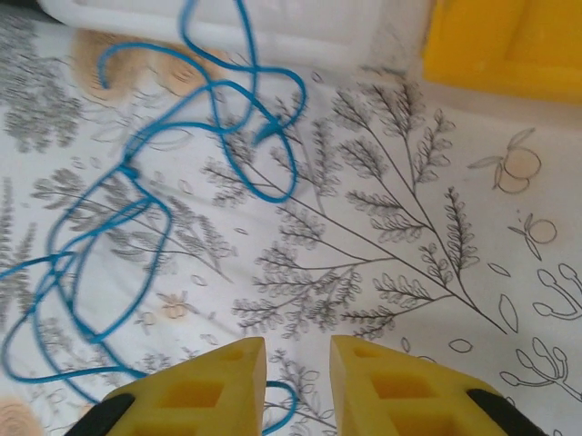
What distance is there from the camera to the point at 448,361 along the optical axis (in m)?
0.11

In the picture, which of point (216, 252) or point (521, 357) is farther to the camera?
point (216, 252)

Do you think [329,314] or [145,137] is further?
[145,137]

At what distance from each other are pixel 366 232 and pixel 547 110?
6.2 centimetres

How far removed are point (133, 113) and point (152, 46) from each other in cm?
2.7

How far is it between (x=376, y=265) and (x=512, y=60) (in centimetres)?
6.8

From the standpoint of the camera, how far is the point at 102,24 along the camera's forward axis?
0.352 feet

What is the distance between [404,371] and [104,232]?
0.14 m

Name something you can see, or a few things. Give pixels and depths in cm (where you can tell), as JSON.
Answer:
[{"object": "table", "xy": [409, 272], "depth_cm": 11.3}, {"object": "white bin", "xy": [273, 27], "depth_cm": 8.6}, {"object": "blue cable", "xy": [136, 209]}]

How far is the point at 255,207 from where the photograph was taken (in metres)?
0.13

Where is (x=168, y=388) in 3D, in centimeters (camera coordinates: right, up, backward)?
(-2.3, -3.2, -6.6)

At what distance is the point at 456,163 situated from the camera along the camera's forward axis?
0.11 m

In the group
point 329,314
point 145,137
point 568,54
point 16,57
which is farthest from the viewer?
point 16,57

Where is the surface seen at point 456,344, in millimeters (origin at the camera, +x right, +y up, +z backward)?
(51, -39, -109)

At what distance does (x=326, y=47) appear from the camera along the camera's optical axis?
8.4cm

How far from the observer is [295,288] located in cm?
12.6

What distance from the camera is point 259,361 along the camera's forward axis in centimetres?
7.8

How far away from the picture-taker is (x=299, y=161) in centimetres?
12.3
